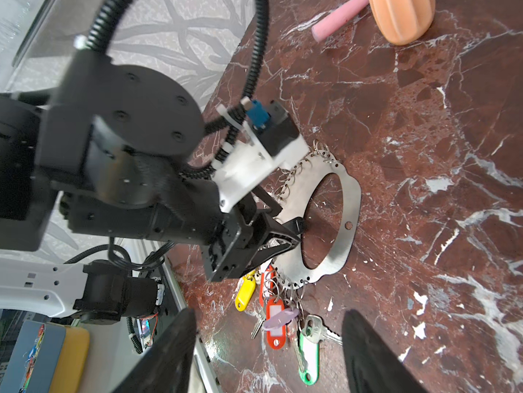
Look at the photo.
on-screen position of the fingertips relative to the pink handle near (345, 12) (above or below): Below
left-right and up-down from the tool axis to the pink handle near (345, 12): Right 12.7 cm / up 13.1 cm
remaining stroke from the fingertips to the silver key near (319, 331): 10.4 cm
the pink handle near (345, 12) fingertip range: 41.7 cm
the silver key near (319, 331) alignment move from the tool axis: Right 6.0 cm / down 16.7 cm
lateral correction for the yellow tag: Left
